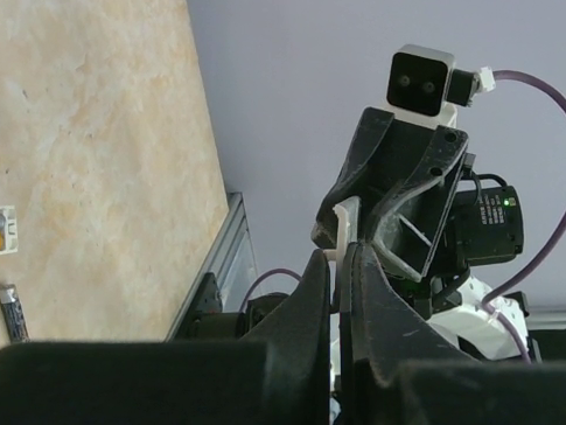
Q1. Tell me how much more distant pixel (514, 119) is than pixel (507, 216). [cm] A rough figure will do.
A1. 38

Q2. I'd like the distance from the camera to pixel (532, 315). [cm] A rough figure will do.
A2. 93

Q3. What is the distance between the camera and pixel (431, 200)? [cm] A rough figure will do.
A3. 31

